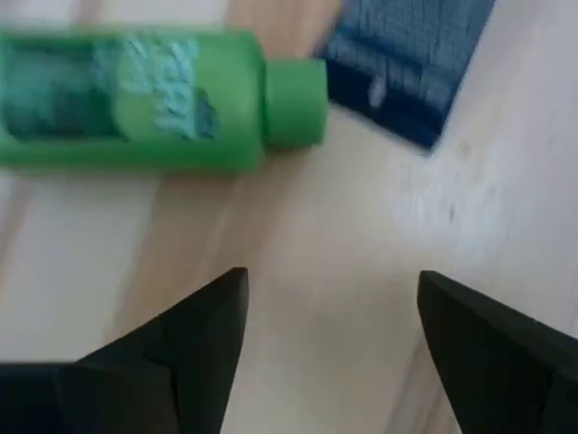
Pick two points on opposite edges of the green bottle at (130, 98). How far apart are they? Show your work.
Actual span ≈ 3.5 cm
Endpoints: (130, 167), (131, 28)
Apparent span = sqrt((131 - 130)^2 + (167 - 28)^2) = 139 px
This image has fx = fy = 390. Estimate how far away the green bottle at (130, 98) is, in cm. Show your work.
Distance = focal length * actual span / apparent span = 390 * 3.5 / 139 = 9.8 cm
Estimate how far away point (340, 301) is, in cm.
12.2
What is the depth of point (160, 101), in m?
0.10
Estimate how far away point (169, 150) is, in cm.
9.8
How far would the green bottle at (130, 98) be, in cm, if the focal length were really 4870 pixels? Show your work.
Distance = focal length * actual span / apparent span = 4870 * 3.5 / 139 = 122.6 cm
